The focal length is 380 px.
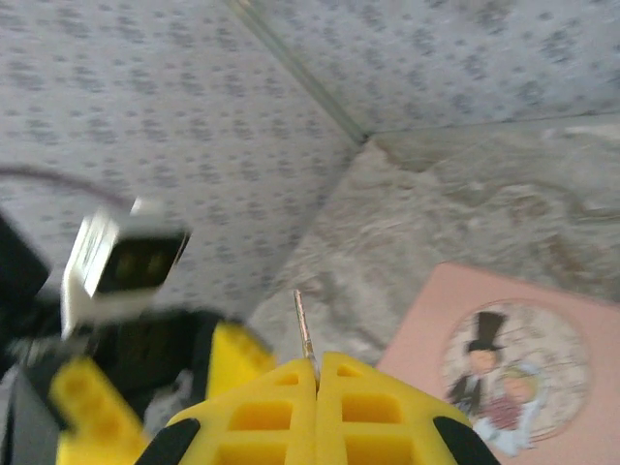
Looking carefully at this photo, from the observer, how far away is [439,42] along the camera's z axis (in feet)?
1.817

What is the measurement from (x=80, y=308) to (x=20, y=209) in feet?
1.849

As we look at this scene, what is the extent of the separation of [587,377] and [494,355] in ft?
0.220

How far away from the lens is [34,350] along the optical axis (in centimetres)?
18.3

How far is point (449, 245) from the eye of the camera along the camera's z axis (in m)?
0.532

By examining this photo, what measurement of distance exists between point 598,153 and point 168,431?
1.810ft

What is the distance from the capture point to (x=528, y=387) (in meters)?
0.288

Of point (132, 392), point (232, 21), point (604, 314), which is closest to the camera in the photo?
point (132, 392)

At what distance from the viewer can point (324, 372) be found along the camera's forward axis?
0.080 meters

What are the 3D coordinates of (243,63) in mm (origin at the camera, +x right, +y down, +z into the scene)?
(-138, -345, 766)

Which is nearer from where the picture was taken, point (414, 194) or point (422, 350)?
point (422, 350)

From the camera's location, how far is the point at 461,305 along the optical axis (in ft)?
1.206

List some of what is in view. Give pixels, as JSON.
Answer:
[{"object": "thin metal key", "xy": [302, 325]}]

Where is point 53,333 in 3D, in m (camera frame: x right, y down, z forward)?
(-0.152, 0.059, 0.220)

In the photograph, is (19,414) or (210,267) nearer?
(19,414)

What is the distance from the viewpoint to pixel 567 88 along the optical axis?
0.493 meters

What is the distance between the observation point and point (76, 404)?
5.77 inches

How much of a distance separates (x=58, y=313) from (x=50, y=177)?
0.512m
